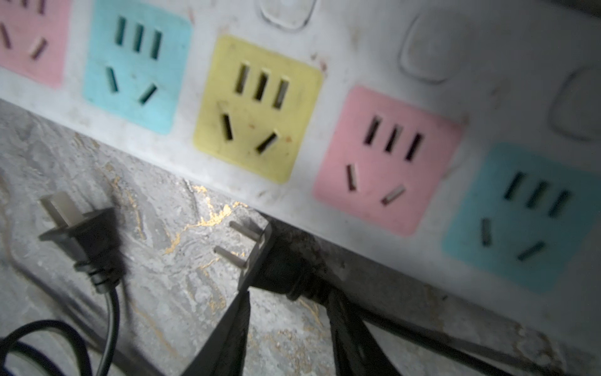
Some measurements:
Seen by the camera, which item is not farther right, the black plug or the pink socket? the black plug
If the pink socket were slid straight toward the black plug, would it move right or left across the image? left
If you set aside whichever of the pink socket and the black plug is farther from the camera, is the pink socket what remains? yes
